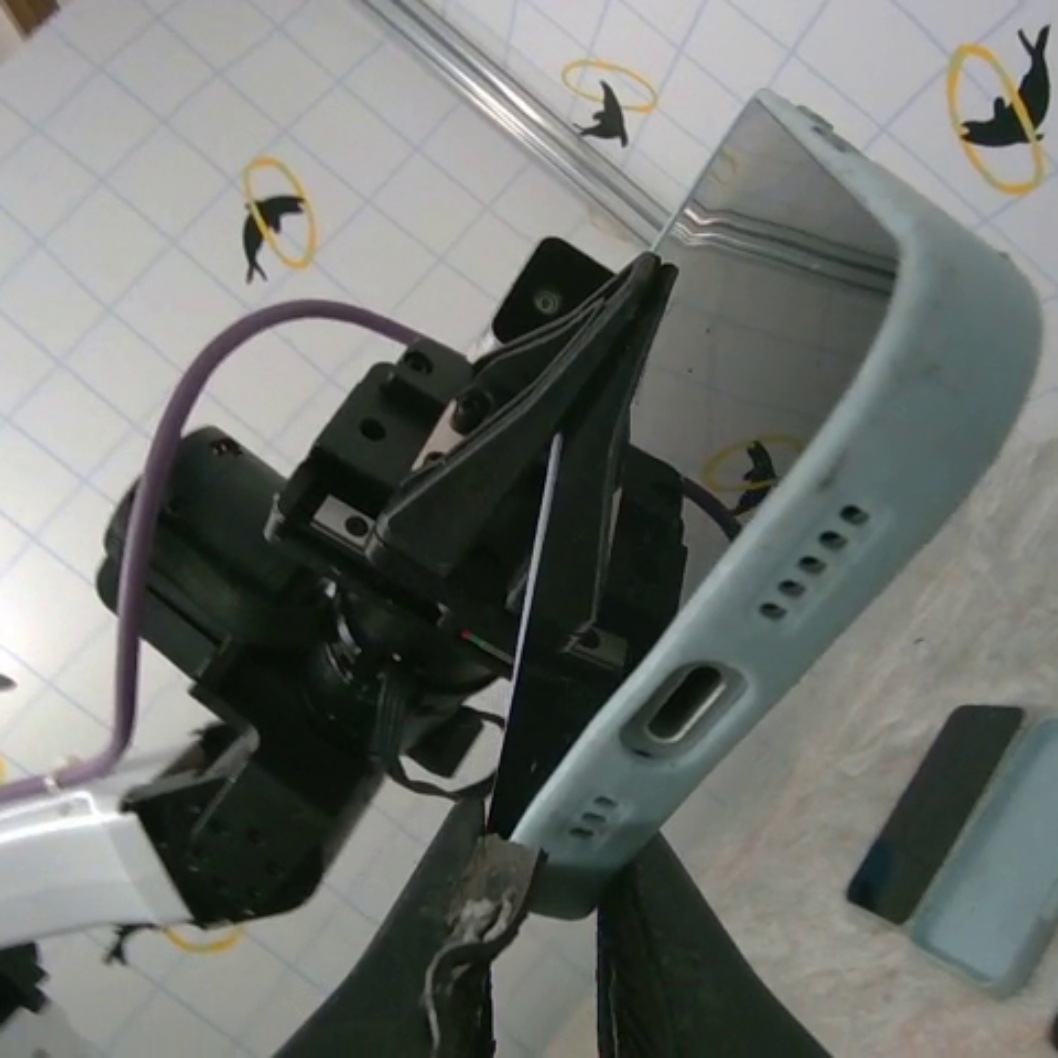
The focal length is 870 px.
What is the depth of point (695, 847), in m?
0.744
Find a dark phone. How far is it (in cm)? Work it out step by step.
Position in the image: (929, 816)
Endpoints: (872, 912), (995, 705)
Size in pixels = sqrt((995 - 872)^2 + (912 - 705)^2) = 241 px
Physical size: about 14.4 cm
Depth = focal length * physical size / size in pixels = 870 * 14.4 / 241 = 52.0 cm
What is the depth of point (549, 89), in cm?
81.2
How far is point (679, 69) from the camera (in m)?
0.687
